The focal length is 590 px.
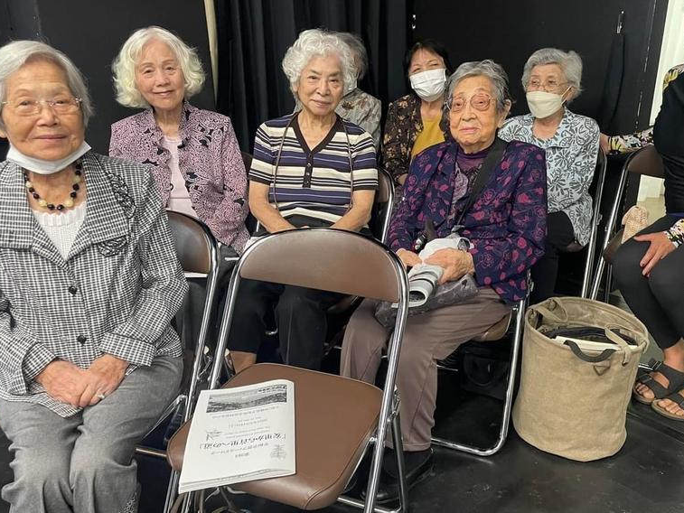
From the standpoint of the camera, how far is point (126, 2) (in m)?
2.84

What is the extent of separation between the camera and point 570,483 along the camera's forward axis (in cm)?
207

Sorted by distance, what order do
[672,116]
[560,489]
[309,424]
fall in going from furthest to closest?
[672,116] > [560,489] > [309,424]

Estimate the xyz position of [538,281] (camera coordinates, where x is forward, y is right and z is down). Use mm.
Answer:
(2741, 919, 116)

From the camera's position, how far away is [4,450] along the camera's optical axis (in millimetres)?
2313

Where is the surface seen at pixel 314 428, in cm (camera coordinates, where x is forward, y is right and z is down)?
(153, -7, 45)

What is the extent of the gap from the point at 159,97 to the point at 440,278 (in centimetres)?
131

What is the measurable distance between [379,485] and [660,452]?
1095 mm

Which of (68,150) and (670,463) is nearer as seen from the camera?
(68,150)

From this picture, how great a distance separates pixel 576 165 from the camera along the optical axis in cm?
274

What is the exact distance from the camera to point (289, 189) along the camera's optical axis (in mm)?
2477

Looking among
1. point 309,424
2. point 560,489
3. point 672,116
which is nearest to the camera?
point 309,424

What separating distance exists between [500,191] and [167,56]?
1384 millimetres

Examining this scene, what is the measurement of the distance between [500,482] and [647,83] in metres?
2.16

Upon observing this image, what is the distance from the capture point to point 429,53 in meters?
3.01

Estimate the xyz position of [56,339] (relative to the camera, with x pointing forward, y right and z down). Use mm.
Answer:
(1622, -774, 224)

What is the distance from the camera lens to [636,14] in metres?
2.88

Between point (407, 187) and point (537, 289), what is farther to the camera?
point (537, 289)

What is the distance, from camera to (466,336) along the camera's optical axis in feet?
6.68

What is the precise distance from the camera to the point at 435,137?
117 inches

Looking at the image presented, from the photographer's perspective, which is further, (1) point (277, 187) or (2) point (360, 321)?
(1) point (277, 187)

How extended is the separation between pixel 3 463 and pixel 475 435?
5.94 ft

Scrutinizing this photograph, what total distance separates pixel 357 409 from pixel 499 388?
3.80 ft
